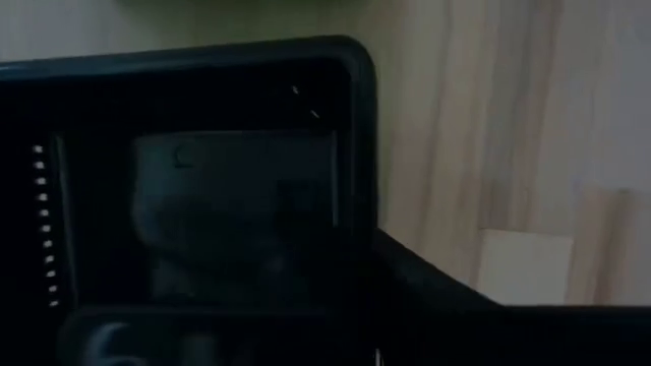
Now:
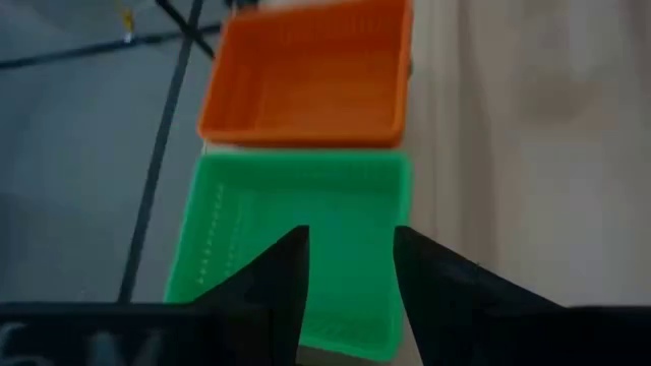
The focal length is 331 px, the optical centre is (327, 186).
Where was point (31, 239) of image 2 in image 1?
out of view
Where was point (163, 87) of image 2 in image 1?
out of view
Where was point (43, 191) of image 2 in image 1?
out of view
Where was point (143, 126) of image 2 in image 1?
out of view
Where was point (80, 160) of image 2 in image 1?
out of view
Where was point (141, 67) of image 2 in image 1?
out of view
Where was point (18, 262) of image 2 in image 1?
out of view
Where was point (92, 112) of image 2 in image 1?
out of view
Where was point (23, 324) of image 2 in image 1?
on the gripper
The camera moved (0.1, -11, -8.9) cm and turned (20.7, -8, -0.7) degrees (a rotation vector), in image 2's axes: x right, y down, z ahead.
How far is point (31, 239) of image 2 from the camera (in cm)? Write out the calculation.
Match in image 1: out of view, so can't triangulate
Estimated depth ≈ 133.5 cm
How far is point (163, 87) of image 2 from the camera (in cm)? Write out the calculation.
Match in image 1: out of view, so can't triangulate
Estimated depth ≈ 132.8 cm
